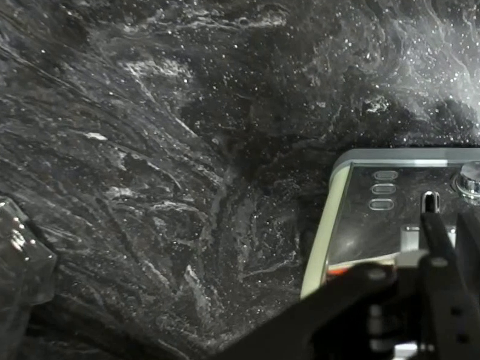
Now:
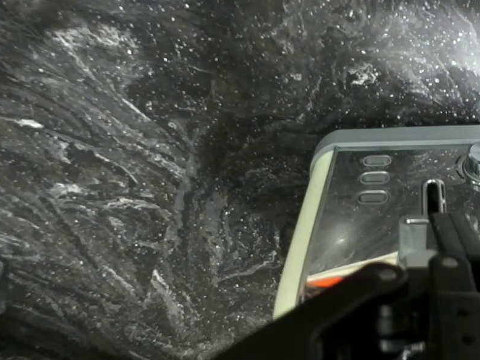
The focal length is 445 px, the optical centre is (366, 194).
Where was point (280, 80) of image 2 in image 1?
[307, 107]
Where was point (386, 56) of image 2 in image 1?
[396, 90]
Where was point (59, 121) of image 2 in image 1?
[121, 135]
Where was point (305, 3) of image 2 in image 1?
[331, 47]
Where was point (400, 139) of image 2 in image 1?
[405, 158]
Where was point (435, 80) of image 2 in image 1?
[435, 111]
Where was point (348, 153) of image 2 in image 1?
[362, 168]
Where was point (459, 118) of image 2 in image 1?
[455, 142]
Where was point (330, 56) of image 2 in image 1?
[350, 88]
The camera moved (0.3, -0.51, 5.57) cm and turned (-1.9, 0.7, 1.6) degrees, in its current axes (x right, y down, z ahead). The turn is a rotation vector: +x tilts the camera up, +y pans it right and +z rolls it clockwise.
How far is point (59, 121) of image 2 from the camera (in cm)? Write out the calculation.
Match in image 1: (121, 135)
Lens distortion: small
Corrected for the turn = (121, 135) rotated by (1.9, -0.7, -1.6) degrees = (111, 126)
Disparity in x = 111 - 59 = 52 px
Pixels from centre = 111 - 366 = -255 px
Depth = (focal length * move right - pixels from centre * move ahead) / disparity = (445 * 0.3 - (-255) * 5.57) / 52 = (133.5 - (-1420.35)) / 52 = 1553.85 / 52 = 29.9 cm
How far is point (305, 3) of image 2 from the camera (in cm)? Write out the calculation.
Match in image 1: (331, 47)
Lens distortion: small
Corrected for the turn = (331, 47) rotated by (1.9, -0.7, -1.6) degrees = (321, 31)
Disparity in y = 31 - 3 = 28 px
Pixels from centre = 31 - 194 = -163 px
Depth = (focal length * move down - pixels from centre * move ahead) / disparity = (445 * (-0.51) - (-163) * 5.57) / 28 = (-226.95 - (-907.91)) / 28 = 680.96 / 28 = 24.3 cm
